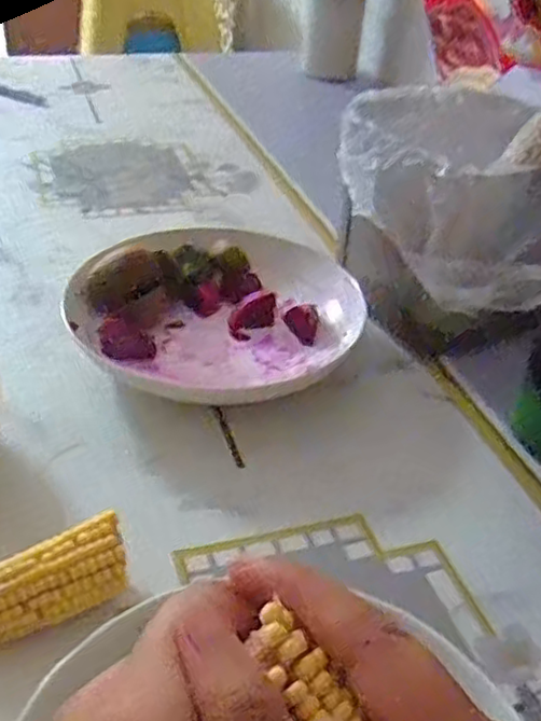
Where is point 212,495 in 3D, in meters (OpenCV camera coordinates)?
(-0.033, 0.077, 0.417)

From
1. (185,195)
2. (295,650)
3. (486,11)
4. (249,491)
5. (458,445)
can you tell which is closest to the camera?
(295,650)

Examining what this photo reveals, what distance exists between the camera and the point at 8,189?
0.713 meters

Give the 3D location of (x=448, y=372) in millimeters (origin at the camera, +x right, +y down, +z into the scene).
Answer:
(125, 8, 518)

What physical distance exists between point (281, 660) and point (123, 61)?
1.040 m

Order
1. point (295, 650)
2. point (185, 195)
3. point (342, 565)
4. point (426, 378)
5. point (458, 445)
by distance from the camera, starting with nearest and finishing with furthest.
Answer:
point (295, 650) → point (342, 565) → point (458, 445) → point (426, 378) → point (185, 195)

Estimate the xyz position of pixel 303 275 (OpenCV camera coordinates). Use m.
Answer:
(0.025, -0.066, 0.570)

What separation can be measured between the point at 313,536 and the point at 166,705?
0.233m

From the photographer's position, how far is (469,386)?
1.647ft

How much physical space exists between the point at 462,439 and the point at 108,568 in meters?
0.245

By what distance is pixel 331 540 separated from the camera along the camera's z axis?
39.2 centimetres

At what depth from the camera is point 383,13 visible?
1.083 metres

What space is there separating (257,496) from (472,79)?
0.670 meters

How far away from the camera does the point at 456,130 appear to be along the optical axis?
56.9 centimetres

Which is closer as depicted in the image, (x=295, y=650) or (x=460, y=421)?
(x=295, y=650)

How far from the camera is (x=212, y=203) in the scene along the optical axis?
0.710 meters

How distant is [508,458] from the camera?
45.9 cm

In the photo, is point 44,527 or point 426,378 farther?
point 426,378

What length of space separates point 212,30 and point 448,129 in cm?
103.1

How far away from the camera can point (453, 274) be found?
0.462 metres

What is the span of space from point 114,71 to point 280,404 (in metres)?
0.728

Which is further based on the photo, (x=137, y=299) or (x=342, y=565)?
(x=137, y=299)

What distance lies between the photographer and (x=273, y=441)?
453 millimetres
